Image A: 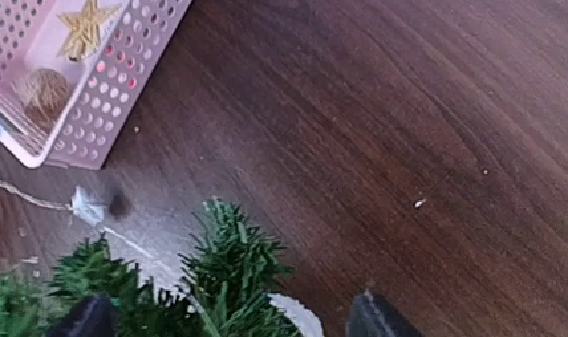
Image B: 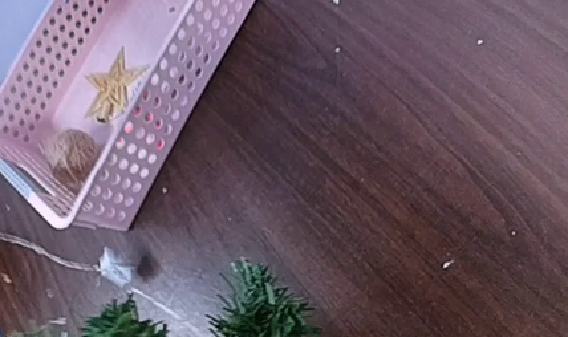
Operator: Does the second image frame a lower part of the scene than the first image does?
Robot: no
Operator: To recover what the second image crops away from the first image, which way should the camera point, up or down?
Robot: down
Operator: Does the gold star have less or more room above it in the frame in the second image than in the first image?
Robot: more
